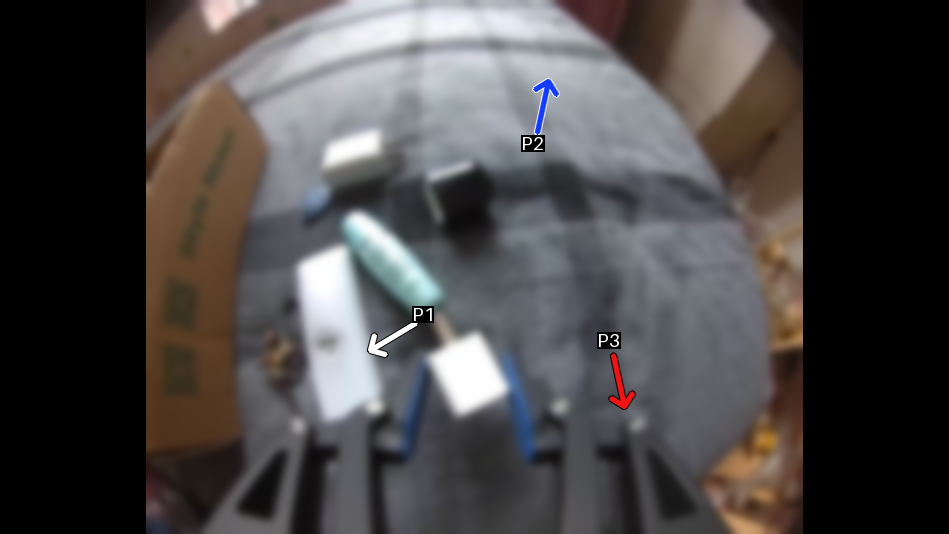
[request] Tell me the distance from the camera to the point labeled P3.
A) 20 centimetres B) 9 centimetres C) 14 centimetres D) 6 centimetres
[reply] C) 14 centimetres
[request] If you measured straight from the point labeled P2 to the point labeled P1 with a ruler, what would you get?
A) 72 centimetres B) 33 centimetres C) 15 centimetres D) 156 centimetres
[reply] B) 33 centimetres
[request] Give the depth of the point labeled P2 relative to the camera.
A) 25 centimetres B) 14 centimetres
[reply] A) 25 centimetres
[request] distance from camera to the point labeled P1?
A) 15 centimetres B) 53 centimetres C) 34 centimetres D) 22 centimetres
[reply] A) 15 centimetres
